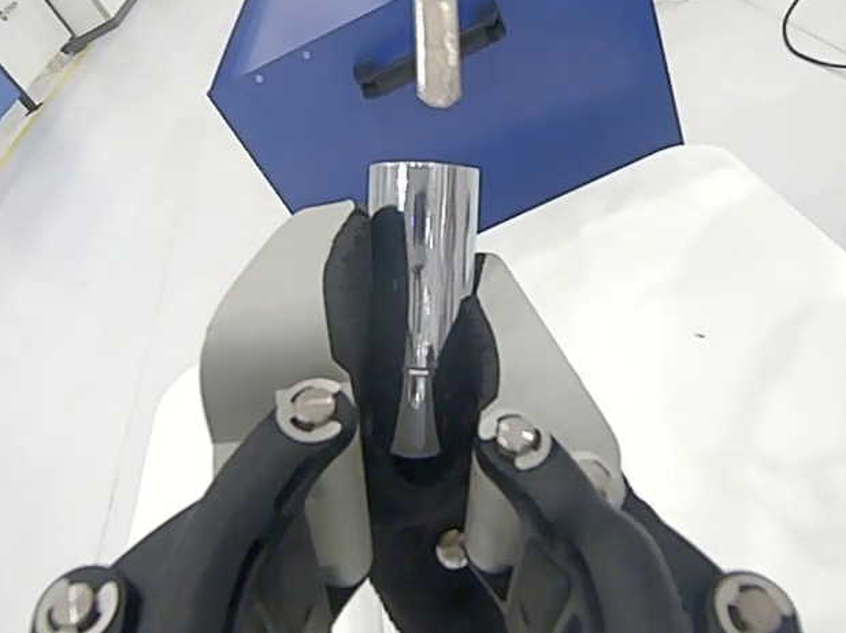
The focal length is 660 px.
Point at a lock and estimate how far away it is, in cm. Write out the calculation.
Position in the image: (418, 285)
Opposite edges: (425, 163), (425, 457)
Apparent size = 457 − 163 = 294 px
Actual size ≈ 4.8 cm
Depth = focal length × actual size / apparent size = 660 × 4.8 / 294 = 10.8 cm
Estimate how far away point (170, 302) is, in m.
2.054
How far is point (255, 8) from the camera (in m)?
0.830
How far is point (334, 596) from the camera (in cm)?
9.2
